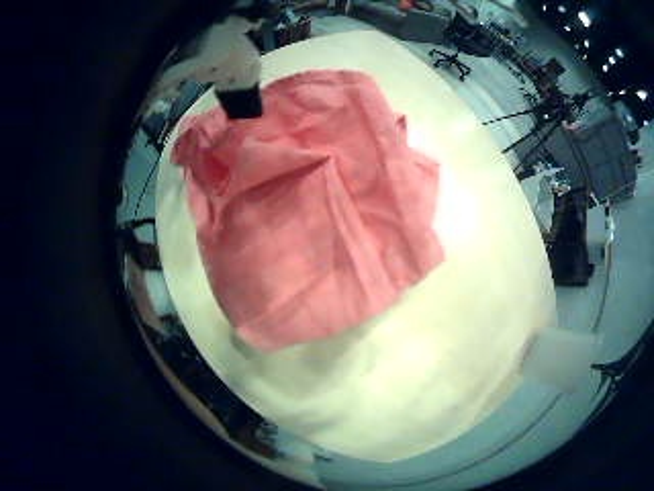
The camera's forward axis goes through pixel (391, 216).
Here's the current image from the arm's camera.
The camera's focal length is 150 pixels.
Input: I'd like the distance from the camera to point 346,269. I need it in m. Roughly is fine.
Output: I'd estimate 0.13 m.
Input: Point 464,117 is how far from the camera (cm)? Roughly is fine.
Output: Estimated at 28 cm.
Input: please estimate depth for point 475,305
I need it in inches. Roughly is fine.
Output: Depth: 8 in.
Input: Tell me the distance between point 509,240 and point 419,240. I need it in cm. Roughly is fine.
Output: Approximately 23 cm.
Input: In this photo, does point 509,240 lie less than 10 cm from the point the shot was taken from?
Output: no
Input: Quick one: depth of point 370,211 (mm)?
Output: The depth is 142 mm.
